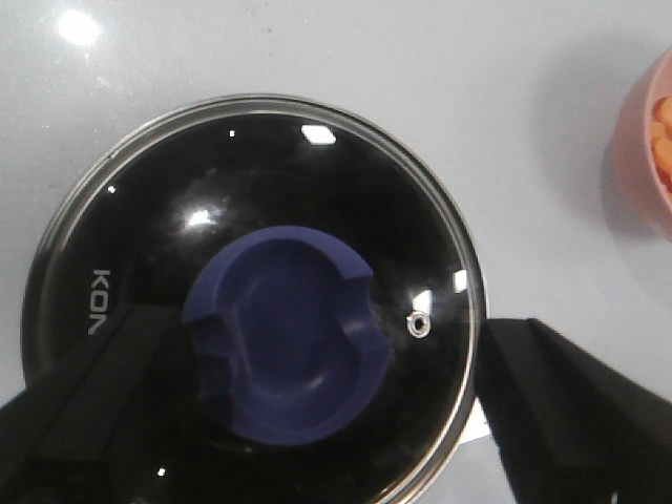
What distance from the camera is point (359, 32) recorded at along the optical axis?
30.9cm

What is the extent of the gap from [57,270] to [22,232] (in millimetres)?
106

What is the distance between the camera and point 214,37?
0.291m

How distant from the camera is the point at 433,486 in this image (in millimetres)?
289

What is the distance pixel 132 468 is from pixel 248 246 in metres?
0.075

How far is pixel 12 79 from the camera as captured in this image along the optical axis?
26.9cm

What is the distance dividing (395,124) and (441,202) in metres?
0.112

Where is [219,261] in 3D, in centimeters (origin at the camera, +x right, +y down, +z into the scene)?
(-3.3, 0.9, 14.6)

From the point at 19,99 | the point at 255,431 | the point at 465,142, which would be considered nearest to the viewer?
the point at 255,431

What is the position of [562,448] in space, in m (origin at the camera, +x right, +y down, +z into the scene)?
(0.032, 0.031, 0.074)

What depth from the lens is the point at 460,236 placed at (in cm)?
20.7

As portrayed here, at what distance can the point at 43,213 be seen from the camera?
266 millimetres

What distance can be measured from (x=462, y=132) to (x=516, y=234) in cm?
7.0

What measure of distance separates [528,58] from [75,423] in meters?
0.330

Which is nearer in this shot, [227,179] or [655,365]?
[227,179]

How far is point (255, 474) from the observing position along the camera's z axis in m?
0.180

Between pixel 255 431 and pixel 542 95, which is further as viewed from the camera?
pixel 542 95

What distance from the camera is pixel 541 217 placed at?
31.9 cm

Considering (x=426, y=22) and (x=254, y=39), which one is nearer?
(x=254, y=39)

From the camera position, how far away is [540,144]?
12.74 inches

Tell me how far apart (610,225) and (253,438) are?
27.5 cm

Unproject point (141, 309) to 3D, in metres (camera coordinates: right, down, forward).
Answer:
(-0.038, 0.016, 0.101)

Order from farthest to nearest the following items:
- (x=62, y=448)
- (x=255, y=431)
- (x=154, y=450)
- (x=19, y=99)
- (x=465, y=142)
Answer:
(x=465, y=142), (x=19, y=99), (x=255, y=431), (x=154, y=450), (x=62, y=448)
